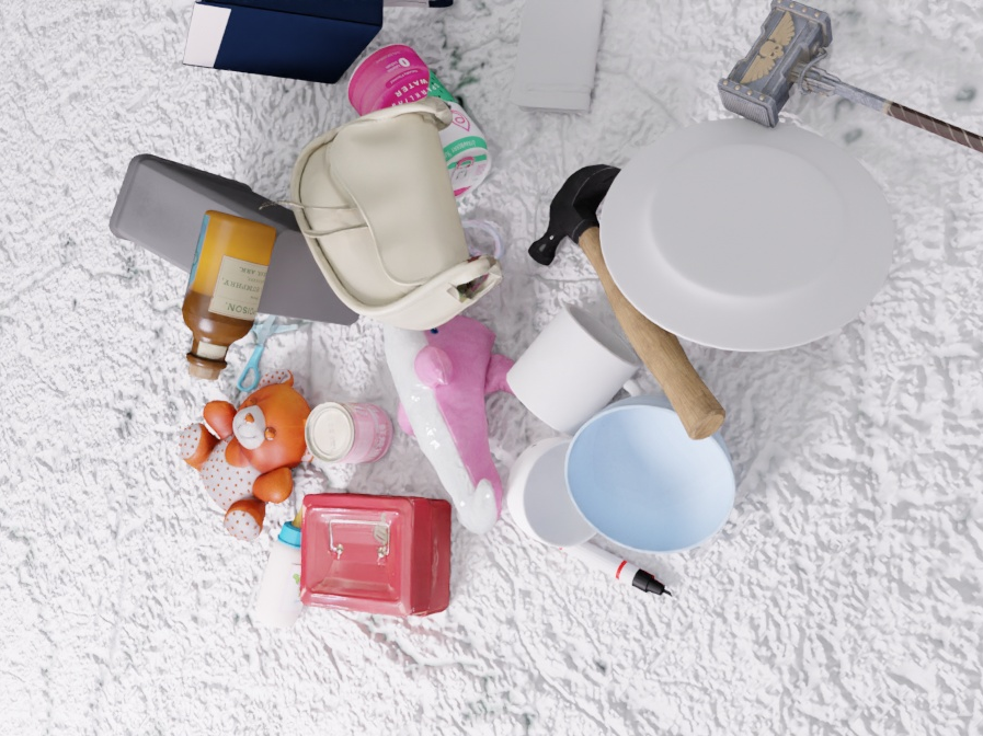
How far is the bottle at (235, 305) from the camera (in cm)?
95.0
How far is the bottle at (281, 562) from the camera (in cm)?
114.1
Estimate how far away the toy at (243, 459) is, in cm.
114.7
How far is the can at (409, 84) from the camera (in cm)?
105.1
